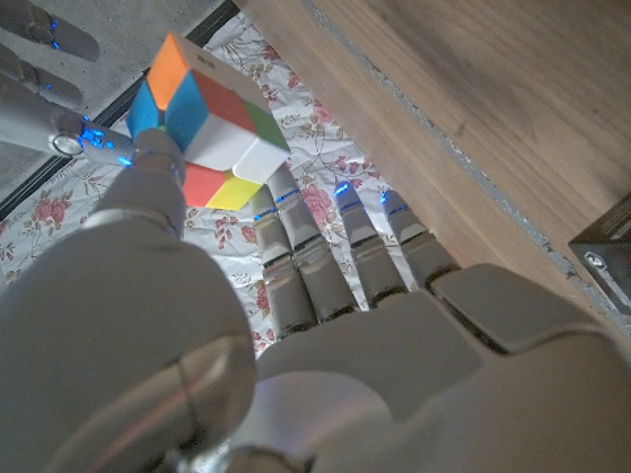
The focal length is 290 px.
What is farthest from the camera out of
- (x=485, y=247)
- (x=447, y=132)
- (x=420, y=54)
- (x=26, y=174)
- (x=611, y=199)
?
(x=26, y=174)

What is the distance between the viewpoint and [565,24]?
119 mm

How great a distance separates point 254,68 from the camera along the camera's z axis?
0.68m

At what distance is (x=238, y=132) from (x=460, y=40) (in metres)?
0.15

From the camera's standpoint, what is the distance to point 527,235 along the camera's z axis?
0.24 meters

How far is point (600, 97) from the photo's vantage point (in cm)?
12.5

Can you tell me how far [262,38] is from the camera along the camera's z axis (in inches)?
27.35

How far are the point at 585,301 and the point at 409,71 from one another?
0.753 ft

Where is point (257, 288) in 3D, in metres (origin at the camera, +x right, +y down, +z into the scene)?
(-0.110, 0.092, 0.574)

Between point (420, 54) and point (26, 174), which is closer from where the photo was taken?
point (420, 54)

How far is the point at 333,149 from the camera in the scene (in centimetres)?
58.8

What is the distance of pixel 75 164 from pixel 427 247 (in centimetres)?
94.4

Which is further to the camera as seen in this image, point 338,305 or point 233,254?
point 233,254

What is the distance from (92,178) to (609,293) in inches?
36.78

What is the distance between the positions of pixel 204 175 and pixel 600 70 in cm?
17.5

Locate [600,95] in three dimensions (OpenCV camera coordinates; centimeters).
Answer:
(12.8, -5.8, 12.4)

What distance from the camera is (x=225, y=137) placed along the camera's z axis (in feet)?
0.42

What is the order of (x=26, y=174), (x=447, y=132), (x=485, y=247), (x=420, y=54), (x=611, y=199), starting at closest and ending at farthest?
(x=611, y=199), (x=420, y=54), (x=447, y=132), (x=485, y=247), (x=26, y=174)

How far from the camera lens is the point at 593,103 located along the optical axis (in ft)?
0.42

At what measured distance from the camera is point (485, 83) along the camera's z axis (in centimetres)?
17.9

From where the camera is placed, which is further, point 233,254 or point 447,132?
point 233,254

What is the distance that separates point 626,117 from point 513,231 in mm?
154

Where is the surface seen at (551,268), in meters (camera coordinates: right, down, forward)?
(0.207, 0.026, 0.243)
